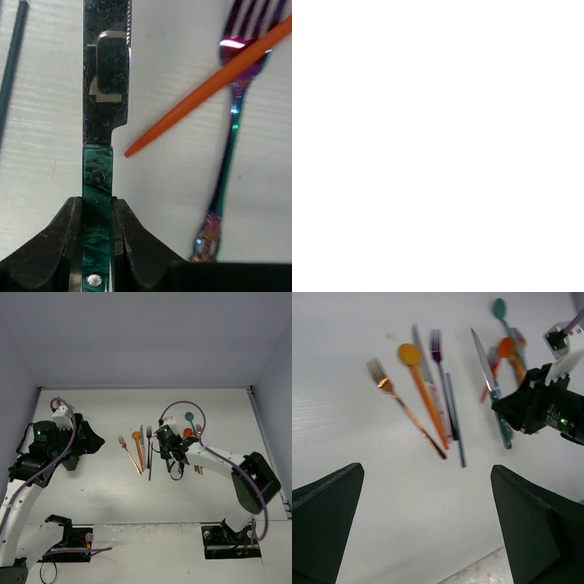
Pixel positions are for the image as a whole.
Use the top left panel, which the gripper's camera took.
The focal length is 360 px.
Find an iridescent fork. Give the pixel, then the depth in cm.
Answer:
[234,114], 19.6 cm

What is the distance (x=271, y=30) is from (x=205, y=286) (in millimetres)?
179

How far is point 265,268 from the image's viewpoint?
0.035 meters

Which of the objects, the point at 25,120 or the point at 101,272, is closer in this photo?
the point at 101,272

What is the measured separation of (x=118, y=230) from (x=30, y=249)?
2.8 centimetres

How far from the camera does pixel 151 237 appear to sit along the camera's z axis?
9.8 centimetres

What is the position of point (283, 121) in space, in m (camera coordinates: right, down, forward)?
(0.072, -0.013, 0.201)

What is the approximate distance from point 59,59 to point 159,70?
52mm

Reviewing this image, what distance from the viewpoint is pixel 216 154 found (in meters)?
0.199

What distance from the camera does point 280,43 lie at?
0.195 meters

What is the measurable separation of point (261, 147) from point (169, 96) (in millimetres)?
58

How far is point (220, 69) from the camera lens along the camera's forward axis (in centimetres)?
19.3

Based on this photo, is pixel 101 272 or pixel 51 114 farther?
pixel 51 114

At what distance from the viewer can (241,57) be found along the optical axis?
0.187 metres

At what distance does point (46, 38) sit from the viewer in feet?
0.587

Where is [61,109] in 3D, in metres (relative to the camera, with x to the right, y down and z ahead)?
(-0.044, -0.019, 0.185)

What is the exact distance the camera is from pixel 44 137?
18.6 cm

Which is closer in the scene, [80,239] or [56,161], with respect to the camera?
[80,239]

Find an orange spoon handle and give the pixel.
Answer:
[216,77]

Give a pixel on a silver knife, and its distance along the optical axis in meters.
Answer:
(107, 77), 0.120 meters
